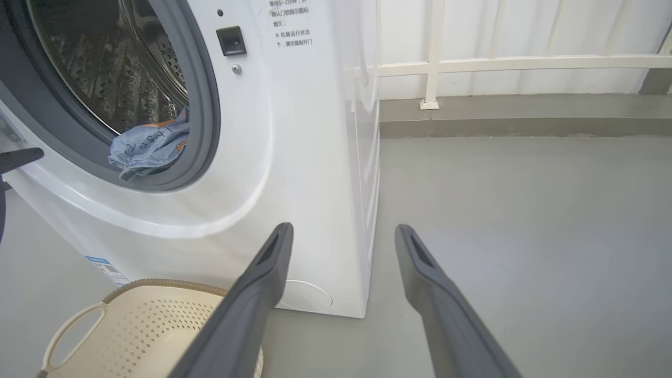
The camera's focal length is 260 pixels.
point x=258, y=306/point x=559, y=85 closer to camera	Point x=258, y=306.
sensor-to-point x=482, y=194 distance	68.1 centimetres.
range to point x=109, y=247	44.8 centimetres.
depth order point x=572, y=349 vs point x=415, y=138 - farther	Point x=415, y=138.
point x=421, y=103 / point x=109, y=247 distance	99.5 centimetres.
